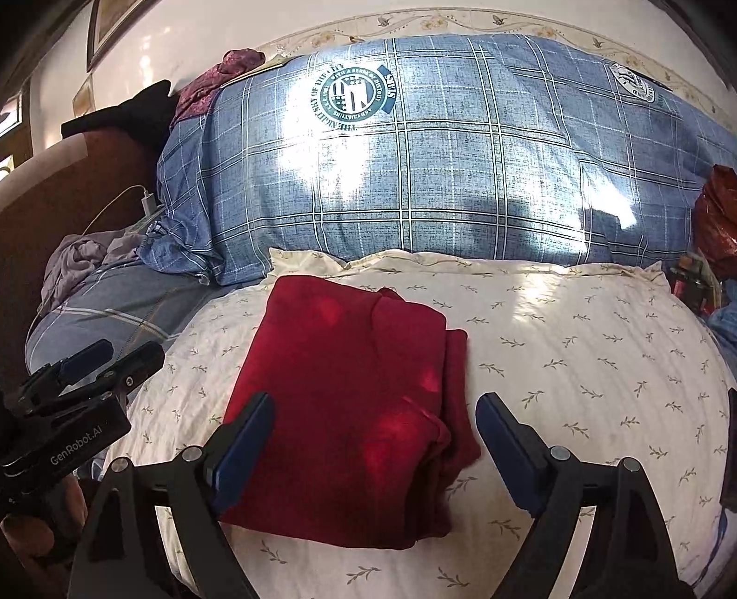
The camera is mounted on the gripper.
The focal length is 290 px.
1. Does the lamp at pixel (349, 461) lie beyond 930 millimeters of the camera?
not visible
